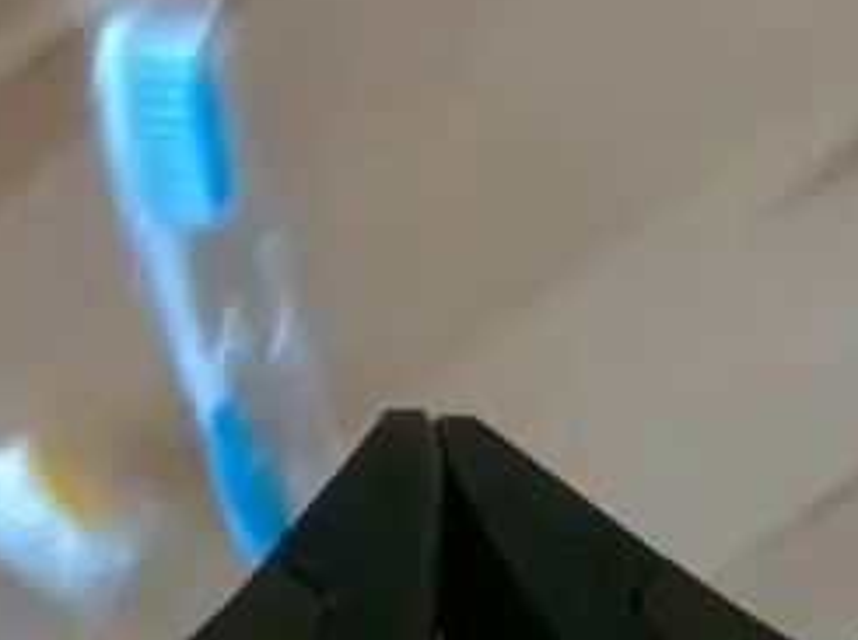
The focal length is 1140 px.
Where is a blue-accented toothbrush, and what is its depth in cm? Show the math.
Pixel: (204, 236)
Opposite edges: (148, 283), (277, 249)
Apparent size = √((277 − 148)² + (283 − 249)²) = 133 px
Real size ≈ 2.2 cm
Distance from the camera = focal length × real size / apparent size = 1140 × 2.2 / 133 = 18.9 cm
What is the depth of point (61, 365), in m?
0.184
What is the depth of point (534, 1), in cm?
18.8
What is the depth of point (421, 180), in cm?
19.4
